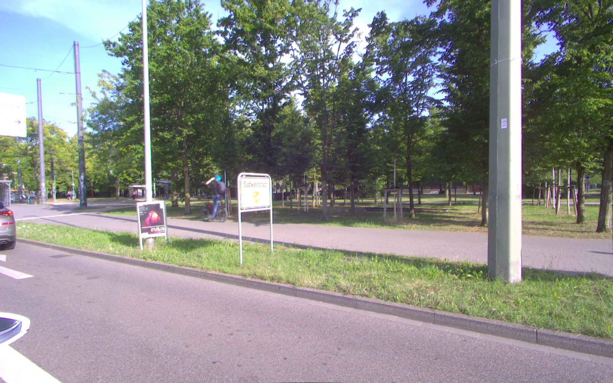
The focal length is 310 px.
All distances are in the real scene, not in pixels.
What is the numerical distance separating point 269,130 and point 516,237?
11920mm

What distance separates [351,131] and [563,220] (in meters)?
9.99

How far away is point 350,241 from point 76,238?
28.2 ft

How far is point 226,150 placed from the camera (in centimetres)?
1626

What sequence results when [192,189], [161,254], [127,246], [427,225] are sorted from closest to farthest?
[161,254]
[127,246]
[427,225]
[192,189]

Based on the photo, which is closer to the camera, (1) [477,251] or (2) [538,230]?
(1) [477,251]

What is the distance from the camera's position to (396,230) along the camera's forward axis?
9642 millimetres

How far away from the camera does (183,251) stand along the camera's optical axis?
7.56 meters

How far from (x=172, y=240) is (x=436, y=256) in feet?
22.5

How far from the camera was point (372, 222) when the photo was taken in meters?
11.2

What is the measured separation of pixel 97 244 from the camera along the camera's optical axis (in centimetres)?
891

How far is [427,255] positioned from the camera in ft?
21.3

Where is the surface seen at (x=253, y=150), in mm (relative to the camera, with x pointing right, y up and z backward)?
(-2381, 1999, -13931)

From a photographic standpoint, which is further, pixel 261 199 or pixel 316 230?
pixel 316 230

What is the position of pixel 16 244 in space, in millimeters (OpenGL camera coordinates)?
(-8582, -1328, -9276)

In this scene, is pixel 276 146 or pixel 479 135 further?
pixel 276 146

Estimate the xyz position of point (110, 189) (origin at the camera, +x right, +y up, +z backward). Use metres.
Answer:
(-47.94, 1.89, -76.71)

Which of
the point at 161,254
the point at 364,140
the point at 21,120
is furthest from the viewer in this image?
the point at 21,120

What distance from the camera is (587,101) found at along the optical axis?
6.97 metres

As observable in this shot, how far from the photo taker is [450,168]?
32.3 feet

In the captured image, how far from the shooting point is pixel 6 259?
7.74 metres

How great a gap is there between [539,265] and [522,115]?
2.64 m

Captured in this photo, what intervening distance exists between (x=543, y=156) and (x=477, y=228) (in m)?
2.67
